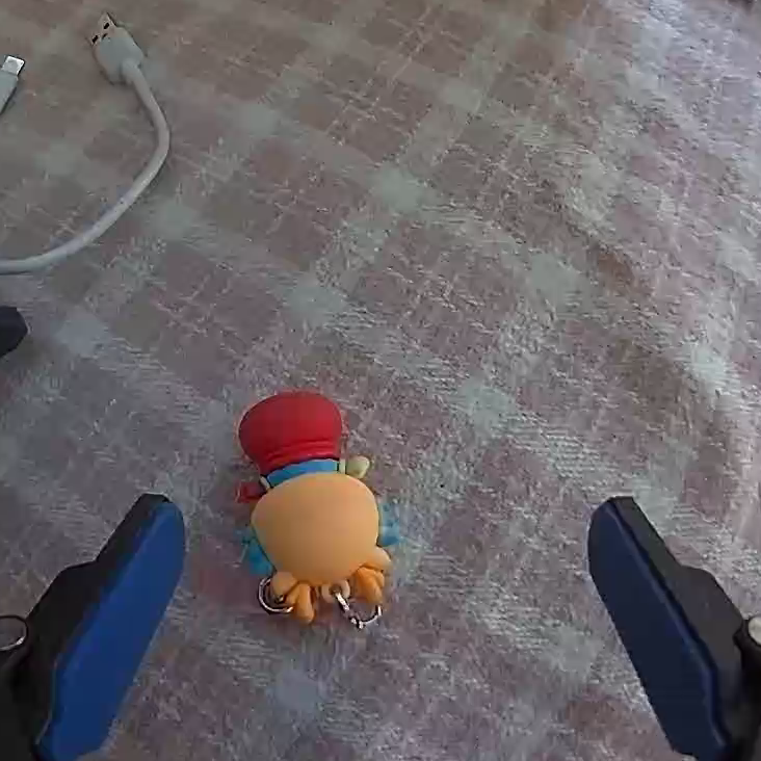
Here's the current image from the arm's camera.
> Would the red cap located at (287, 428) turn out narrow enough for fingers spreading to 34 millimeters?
Yes
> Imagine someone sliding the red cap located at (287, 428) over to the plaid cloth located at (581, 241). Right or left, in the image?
Right
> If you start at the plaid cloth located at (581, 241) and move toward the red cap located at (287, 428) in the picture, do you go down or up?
Down
